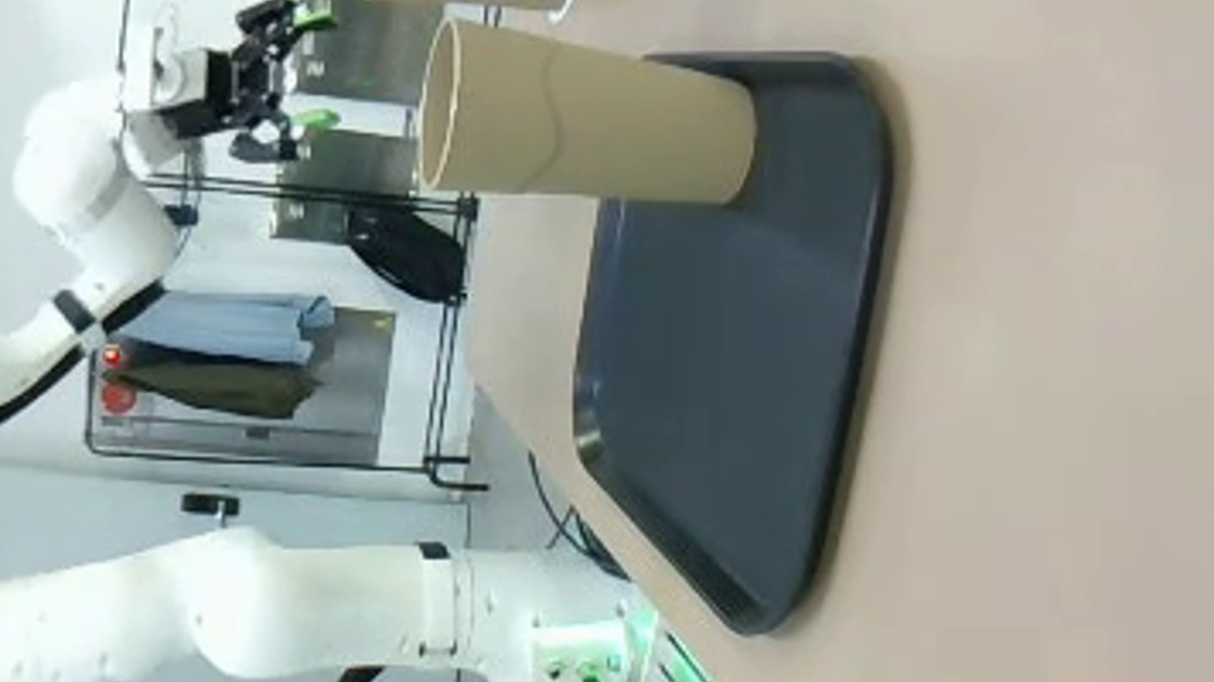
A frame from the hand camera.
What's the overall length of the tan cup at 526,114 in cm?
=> 16.7 centimeters.
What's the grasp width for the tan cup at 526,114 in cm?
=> 7.0 centimeters.
